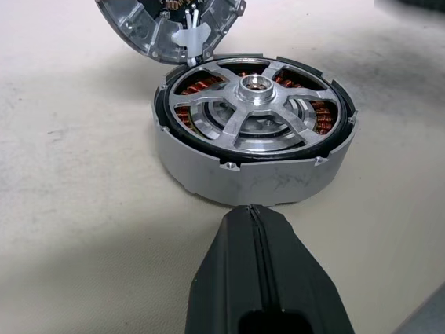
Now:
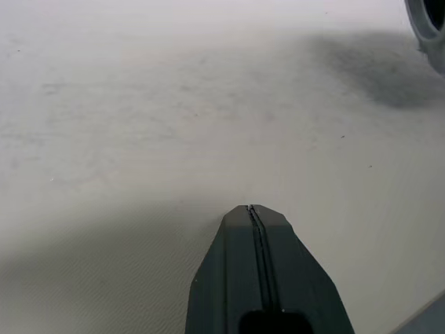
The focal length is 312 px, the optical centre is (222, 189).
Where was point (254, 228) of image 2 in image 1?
on the gripper
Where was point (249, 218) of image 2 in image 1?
on the gripper
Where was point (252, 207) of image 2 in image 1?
on the gripper
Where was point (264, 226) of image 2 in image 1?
on the gripper
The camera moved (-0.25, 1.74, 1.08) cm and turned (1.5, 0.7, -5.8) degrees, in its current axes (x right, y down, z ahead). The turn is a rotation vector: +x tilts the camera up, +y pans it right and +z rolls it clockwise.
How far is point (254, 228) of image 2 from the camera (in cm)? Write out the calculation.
Same point in image 1: it moves with the camera, so can't triangulate
Depth ≈ 7.7 cm
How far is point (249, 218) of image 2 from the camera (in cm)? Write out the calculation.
Same point in image 1: it moves with the camera, so can't triangulate
Depth ≈ 8.4 cm
